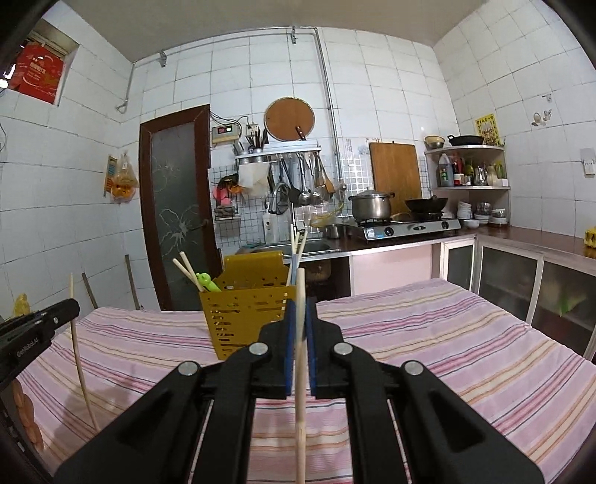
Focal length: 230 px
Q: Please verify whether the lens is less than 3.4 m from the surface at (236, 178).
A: yes
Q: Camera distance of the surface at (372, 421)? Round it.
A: approx. 0.04 m
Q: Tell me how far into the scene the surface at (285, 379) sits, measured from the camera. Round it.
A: approx. 0.07 m
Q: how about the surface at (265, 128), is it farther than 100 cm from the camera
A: yes
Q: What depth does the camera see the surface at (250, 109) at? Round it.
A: approx. 1.49 m
